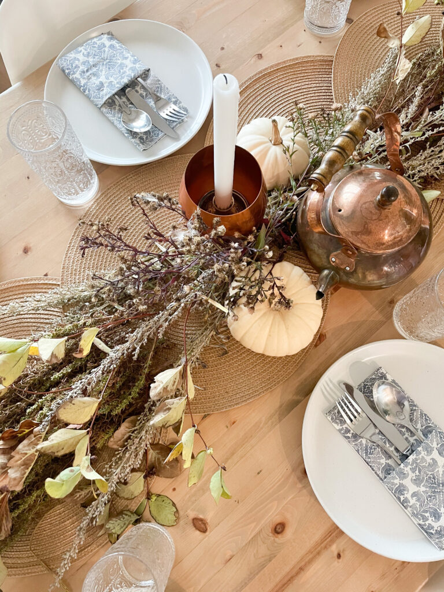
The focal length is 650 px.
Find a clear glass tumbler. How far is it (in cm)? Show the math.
Pixel: (52, 151)
Opposite edges: (21, 105), (88, 200)
Span in pixels = √((88 − 21)² + (200 − 105)²) = 116 px
Actual span ≈ 17.0 cm
Distance from the camera = focal length × actual span ÷ span in pixels = 650 × 17.0 ÷ 116 = 95.3 cm
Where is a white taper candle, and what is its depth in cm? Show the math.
Pixel: (225, 137)
Opposite edges: (222, 208), (226, 74)
Span in pixels = √((226 − 222)² + (208 − 74)²) = 134 px
Actual span ≈ 14.1 cm
Distance from the camera = focal length × actual span ÷ span in pixels = 650 × 14.1 ÷ 134 = 68.4 cm
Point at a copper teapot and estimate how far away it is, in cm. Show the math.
Pixel: (363, 215)
Opposite edges: (362, 288), (365, 106)
Span in pixels = √((365 − 362)² + (288 − 106)²) = 182 px
Actual span ≈ 22.1 cm
Distance from the camera = focal length × actual span ÷ span in pixels = 650 × 22.1 ÷ 182 = 78.9 cm
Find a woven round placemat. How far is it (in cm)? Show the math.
Pixel: (217, 359)
Opposite edges: (106, 191), (255, 396)
Span in pixels = √((255 − 106)² + (396 − 191)²) = 253 px
Actual span ≈ 36.6 cm
Distance from the camera = focal length × actual span ÷ span in pixels = 650 × 36.6 ÷ 253 = 94.0 cm
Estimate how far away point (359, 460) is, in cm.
88.6
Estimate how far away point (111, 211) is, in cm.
98.8
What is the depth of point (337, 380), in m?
0.910
